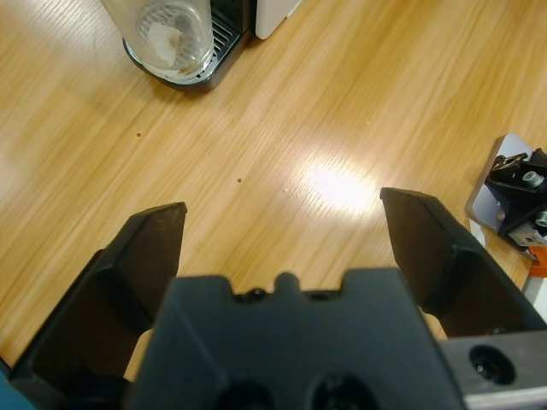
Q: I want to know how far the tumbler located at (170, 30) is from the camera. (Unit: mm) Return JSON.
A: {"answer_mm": 163}
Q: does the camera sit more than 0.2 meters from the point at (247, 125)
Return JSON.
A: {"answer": true}
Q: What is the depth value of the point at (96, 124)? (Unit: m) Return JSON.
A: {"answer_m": 0.22}
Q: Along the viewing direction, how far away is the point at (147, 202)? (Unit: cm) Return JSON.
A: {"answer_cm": 23}
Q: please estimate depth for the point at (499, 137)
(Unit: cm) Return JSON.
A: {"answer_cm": 29}
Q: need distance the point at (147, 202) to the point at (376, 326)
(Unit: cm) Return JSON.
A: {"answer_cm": 23}
